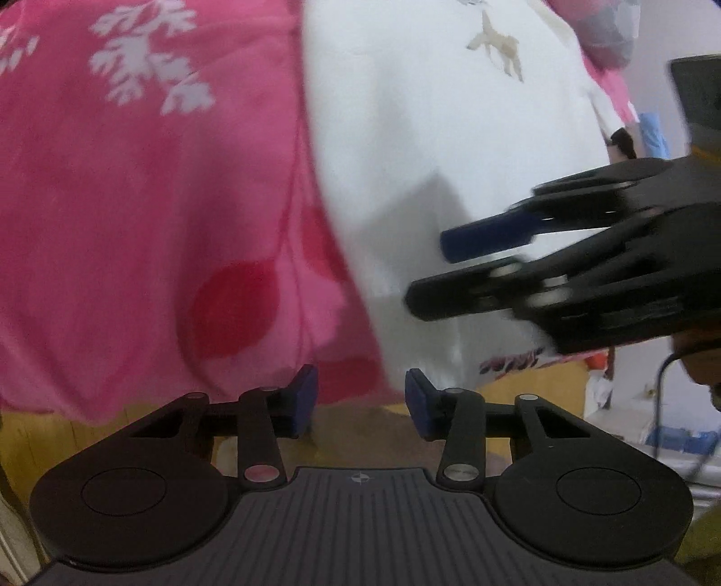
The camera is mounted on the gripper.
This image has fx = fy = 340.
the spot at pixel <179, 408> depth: 8.4cm.
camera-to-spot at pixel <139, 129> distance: 13.2cm.
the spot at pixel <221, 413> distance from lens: 8.5cm.
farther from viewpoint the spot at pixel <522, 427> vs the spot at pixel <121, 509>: The spot at pixel <522, 427>.
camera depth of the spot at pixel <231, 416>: 8.4cm.
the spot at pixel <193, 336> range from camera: 15.1cm.
